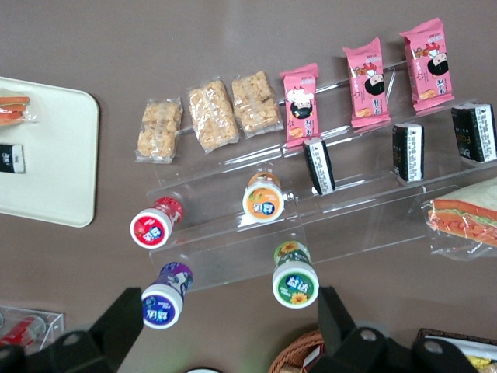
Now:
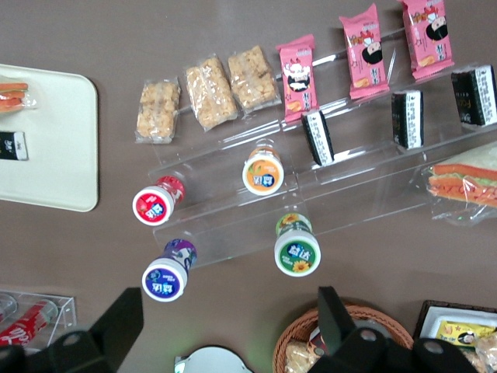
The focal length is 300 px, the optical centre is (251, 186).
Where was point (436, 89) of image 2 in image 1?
[436, 122]
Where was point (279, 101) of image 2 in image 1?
[281, 127]
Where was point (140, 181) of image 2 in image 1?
[138, 199]
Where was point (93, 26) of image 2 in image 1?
[99, 44]
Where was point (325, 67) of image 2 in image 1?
[328, 94]
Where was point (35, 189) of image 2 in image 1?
[30, 202]
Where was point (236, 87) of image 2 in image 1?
[239, 111]
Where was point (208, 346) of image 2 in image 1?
[200, 369]
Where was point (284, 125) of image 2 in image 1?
[285, 151]
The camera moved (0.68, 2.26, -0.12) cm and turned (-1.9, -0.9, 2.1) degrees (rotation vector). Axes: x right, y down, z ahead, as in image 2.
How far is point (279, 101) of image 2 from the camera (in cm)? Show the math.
Same point in image 1: (281, 127)
Lens distortion: small
Without the rotation = (281, 127) rotated by (1.9, 0.9, -2.1) degrees = (284, 115)
Parallax in y = 115 − 101 = 14 px
Pixels from centre = 115 − 186 = -71 px
Depth = (focal length × move down − pixels from centre × move ahead) ÷ parallax = (300 × 2.26 − (-71) × (-0.12)) ÷ 14 = (678 − 8.52) ÷ 14 = 669.48 ÷ 14 = 47.8 cm
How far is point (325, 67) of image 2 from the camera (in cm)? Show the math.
Same point in image 1: (328, 94)
Lens distortion: small
Without the rotation = (328, 94) rotated by (1.9, 0.9, -2.1) degrees = (330, 80)
Parallax in y = 80 − 67 = 13 px
Pixels from centre = 80 − 186 = -106 px
Depth = (focal length × move down − pixels from centre × move ahead) ÷ parallax = (300 × 2.26 − (-106) × (-0.12)) ÷ 13 = (678 − 12.72) ÷ 13 = 665.28 ÷ 13 = 51.2 cm
